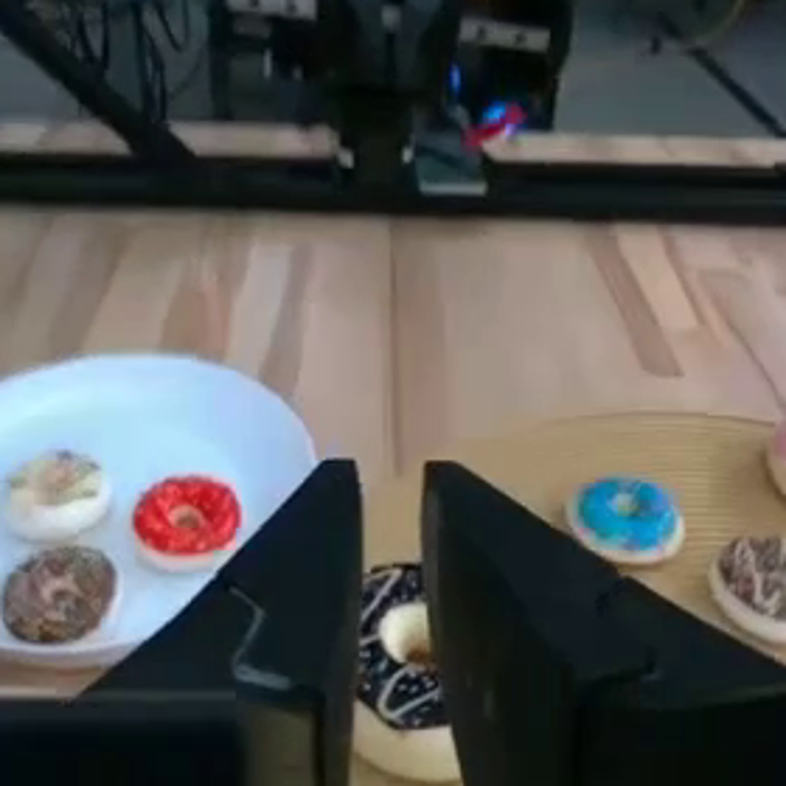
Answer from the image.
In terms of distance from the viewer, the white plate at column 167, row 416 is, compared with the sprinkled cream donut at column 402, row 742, farther.
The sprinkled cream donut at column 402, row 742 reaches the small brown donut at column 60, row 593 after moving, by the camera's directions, 13.1 cm left, 3.6 cm up and 5.5 cm forward.
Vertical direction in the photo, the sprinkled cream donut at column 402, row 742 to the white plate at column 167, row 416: up.
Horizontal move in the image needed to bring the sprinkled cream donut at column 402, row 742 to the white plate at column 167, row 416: left.
